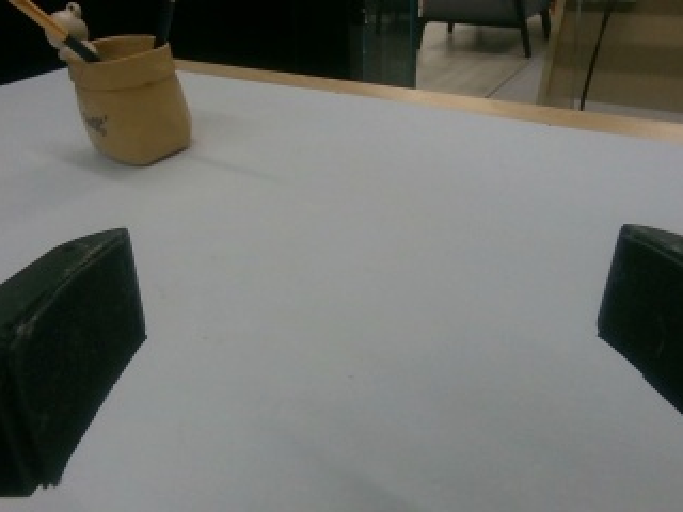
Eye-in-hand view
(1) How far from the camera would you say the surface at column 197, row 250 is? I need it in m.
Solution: 0.259 metres
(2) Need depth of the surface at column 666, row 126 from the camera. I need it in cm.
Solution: 40.6 centimetres
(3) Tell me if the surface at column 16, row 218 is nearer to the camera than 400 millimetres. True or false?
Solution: true
